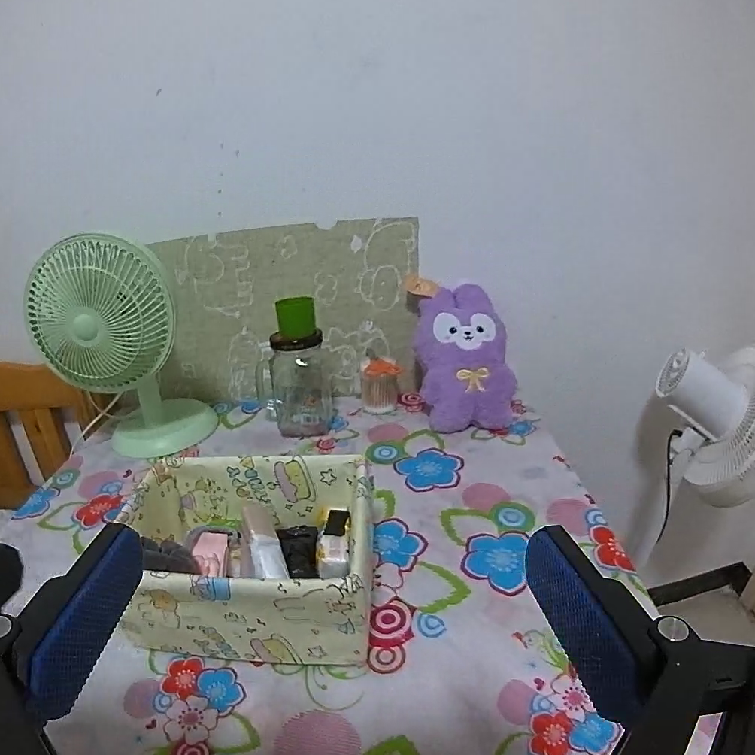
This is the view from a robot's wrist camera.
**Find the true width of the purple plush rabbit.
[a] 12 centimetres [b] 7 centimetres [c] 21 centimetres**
[a]

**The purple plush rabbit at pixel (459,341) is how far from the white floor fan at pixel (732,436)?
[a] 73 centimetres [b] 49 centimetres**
[b]

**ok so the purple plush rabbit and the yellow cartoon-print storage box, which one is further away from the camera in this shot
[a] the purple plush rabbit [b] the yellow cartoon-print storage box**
[a]

